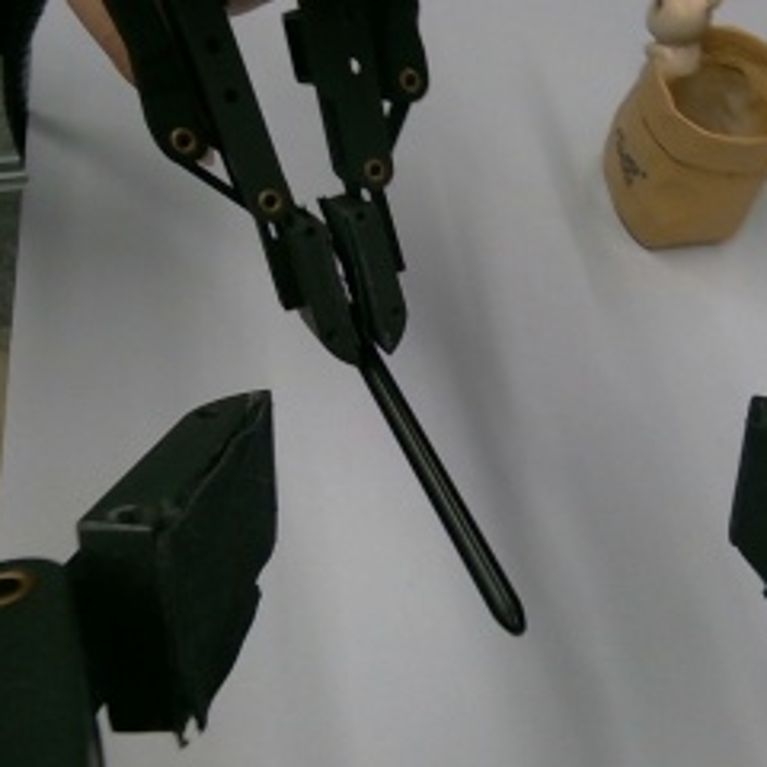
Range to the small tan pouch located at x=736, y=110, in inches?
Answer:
13.4 inches
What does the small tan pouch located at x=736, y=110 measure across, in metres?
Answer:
0.071 metres
